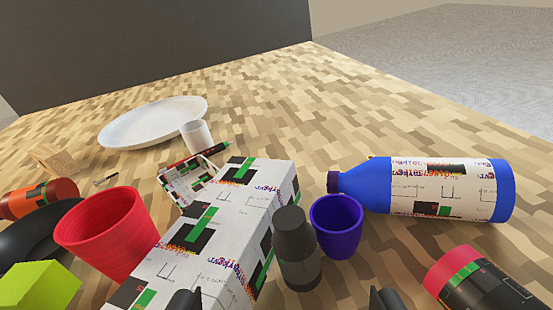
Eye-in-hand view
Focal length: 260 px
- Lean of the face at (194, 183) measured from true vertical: 90 degrees
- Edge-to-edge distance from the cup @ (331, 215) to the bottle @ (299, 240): 0.4 cm
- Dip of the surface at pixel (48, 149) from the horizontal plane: 0 degrees
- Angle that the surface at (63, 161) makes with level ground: 90 degrees
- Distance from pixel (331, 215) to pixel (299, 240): 8.7 cm
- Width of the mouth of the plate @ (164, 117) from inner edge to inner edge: 25.9 cm
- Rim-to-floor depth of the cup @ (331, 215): 4.8 cm
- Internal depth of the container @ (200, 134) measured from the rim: 4.9 cm
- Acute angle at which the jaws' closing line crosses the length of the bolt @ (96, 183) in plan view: 42 degrees
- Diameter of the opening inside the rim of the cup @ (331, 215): 4.9 cm
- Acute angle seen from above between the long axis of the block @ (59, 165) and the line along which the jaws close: 32 degrees
